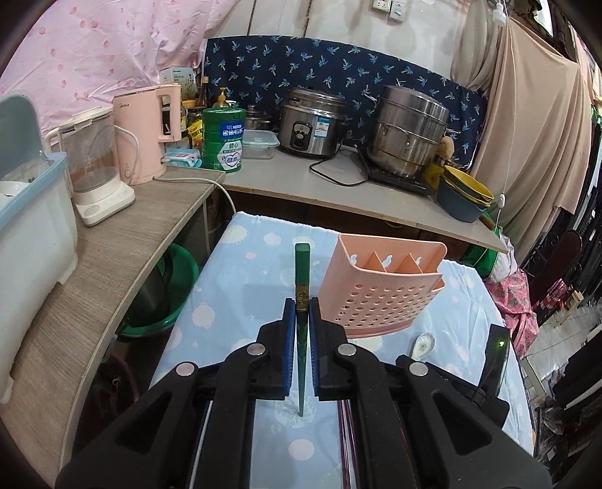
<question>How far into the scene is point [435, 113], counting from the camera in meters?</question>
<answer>0.593 metres.</answer>
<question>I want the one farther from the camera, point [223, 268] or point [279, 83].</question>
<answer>Point [279, 83].</answer>
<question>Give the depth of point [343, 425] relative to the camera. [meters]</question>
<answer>0.219 metres.</answer>
